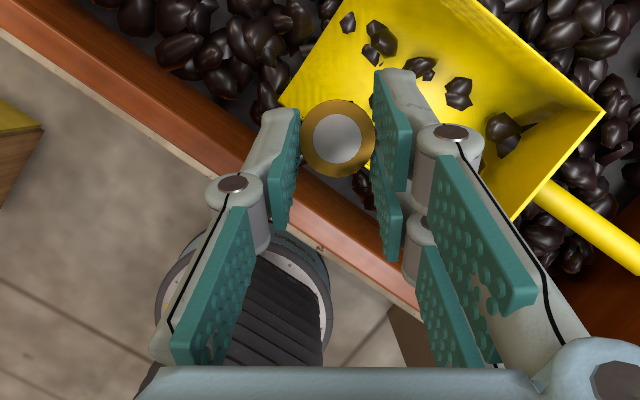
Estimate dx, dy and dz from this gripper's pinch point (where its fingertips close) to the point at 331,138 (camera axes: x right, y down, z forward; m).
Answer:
(-0.001, -0.007, 0.010)

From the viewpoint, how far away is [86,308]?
1318 millimetres

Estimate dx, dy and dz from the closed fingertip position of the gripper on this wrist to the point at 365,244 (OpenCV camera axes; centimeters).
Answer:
(1.9, 4.0, 7.7)

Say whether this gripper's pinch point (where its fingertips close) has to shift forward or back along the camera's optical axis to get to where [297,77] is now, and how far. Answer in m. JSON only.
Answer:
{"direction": "forward", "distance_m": 0.118}

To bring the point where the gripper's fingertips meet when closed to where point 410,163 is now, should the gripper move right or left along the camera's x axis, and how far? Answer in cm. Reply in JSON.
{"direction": "right", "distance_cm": 1.9}

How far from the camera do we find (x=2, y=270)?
49.85 inches

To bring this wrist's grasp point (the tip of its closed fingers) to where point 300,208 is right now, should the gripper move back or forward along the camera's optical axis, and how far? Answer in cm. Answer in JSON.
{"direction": "forward", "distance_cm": 6.6}

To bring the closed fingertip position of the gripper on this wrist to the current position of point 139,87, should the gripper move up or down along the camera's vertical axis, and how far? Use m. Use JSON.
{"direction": "up", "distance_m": 0.036}

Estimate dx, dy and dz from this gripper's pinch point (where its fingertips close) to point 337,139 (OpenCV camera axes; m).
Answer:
(0.001, -0.006, 0.010)

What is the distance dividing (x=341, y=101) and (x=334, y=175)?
26mm

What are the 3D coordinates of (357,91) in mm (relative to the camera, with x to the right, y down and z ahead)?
(25, -72, 255)

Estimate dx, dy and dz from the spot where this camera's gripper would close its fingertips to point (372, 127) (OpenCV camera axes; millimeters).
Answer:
(13, -10, 9)

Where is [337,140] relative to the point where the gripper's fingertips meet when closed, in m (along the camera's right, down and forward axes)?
(0.001, -0.006, 0.010)

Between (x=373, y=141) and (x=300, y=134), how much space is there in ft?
0.087

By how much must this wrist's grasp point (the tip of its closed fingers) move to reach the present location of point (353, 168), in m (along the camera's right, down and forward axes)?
(0.007, 0.004, 0.011)

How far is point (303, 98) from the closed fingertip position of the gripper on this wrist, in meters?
0.124

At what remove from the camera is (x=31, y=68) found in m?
1.100

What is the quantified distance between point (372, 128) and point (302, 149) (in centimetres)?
2.6

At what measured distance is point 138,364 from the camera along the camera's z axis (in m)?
1.388

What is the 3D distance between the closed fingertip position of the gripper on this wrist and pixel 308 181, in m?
0.122
